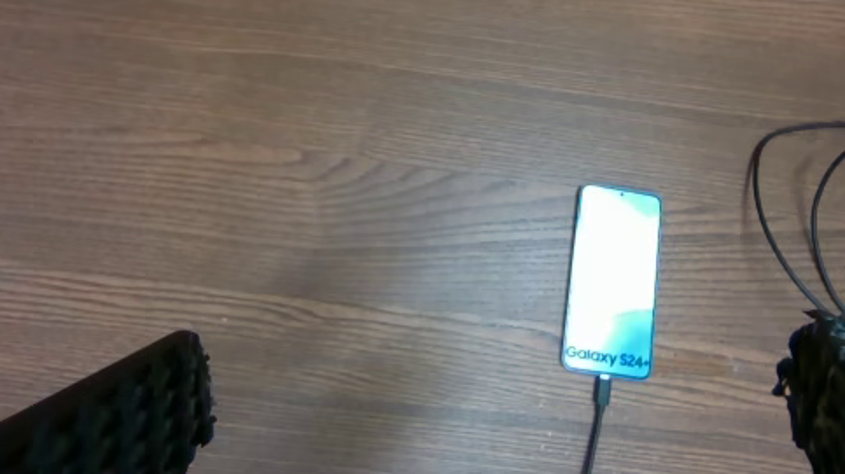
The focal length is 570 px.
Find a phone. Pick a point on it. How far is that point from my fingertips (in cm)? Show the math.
Where the fingertips would meet: pixel (476, 363), depth ≈ 9.5 cm
Phone: pixel (614, 256), depth ≈ 49.2 cm
Ahead = object depth − fingertip depth = 49.2 − 9.5 = 39.7 cm
Right of the fingertips ≈ 11.5 cm
Down from the fingertips ≈ 4.7 cm
Total distance = √(ahead² + right² + down²) = √(39.7² + 11.5² + 4.7²) = 41.6 cm
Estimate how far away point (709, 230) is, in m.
0.516
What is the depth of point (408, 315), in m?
0.466
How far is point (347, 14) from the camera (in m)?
0.533
